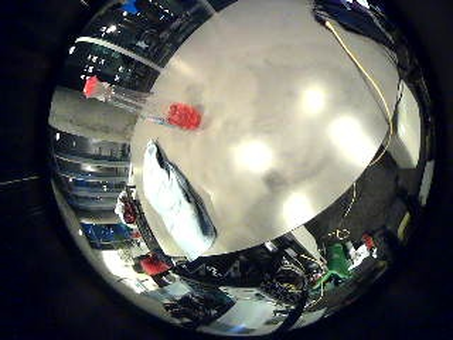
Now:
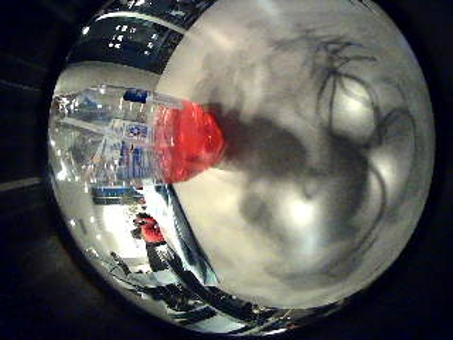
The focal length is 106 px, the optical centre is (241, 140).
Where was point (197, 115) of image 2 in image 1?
[190, 108]
